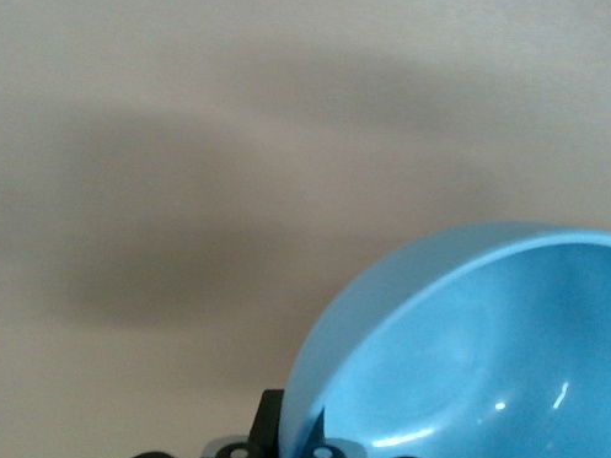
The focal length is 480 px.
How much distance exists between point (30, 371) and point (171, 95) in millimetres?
207

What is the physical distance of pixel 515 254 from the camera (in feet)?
0.540

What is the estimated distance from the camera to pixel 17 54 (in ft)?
0.792

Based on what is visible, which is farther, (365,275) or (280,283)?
(280,283)

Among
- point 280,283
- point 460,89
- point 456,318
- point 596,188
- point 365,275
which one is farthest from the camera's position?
point 596,188

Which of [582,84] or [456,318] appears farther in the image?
[582,84]

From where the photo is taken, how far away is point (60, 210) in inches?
10.91

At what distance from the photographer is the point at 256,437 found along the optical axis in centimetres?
12.8

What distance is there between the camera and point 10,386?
31.8cm

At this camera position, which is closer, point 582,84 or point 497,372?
point 497,372

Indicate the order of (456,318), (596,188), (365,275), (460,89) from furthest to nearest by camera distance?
(596,188), (460,89), (456,318), (365,275)

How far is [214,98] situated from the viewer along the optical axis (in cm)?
26.9

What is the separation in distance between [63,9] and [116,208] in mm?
104

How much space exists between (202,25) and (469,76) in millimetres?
159

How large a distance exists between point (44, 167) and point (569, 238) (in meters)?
0.258

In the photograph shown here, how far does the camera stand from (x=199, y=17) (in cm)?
25.2

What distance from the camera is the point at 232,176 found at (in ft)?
0.949

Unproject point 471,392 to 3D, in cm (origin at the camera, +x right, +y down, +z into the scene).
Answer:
(6.8, 6.7, 19.0)

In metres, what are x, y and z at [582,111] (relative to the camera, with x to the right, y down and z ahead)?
(0.188, -0.080, 0.319)

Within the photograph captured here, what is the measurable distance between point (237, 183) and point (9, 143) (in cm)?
12.1

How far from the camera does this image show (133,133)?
26.8 centimetres

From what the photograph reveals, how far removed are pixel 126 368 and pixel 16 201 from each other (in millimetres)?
133

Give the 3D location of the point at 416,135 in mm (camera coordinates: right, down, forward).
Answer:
(70, -59, 302)
